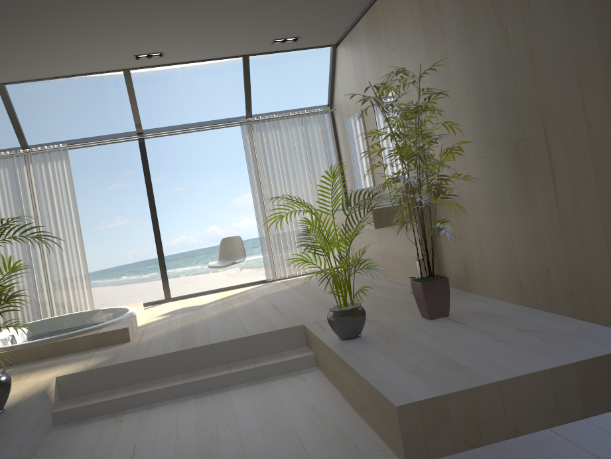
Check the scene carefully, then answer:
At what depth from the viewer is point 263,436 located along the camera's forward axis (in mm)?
3206

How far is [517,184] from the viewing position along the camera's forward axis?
3777mm

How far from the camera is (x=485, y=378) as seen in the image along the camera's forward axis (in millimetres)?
2727

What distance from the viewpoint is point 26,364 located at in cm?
491

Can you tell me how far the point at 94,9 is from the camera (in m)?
4.67

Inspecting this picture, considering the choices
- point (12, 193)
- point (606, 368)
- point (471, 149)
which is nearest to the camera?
point (606, 368)

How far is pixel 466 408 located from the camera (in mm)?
2633

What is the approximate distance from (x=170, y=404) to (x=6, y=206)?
4.06m

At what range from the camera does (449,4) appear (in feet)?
13.7

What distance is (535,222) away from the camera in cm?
366

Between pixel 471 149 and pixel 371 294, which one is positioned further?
pixel 371 294

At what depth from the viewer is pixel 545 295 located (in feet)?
12.2

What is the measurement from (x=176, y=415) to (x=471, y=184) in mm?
2620

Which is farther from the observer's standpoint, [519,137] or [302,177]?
[302,177]

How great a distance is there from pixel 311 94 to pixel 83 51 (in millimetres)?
12279

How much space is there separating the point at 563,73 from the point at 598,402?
1.68 meters

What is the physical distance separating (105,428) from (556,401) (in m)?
2.67

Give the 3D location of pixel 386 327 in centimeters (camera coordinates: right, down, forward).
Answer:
(55, 66, 405)

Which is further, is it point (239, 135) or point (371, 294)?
point (239, 135)

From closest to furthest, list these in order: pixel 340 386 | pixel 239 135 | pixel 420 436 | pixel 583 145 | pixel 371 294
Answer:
pixel 420 436, pixel 583 145, pixel 340 386, pixel 371 294, pixel 239 135

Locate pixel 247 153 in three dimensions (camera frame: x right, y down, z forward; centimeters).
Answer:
(-74, -96, 739)

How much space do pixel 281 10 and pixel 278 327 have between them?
2.95 meters

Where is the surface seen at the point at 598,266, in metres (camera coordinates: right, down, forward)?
(1.57, 0.20, 3.18)
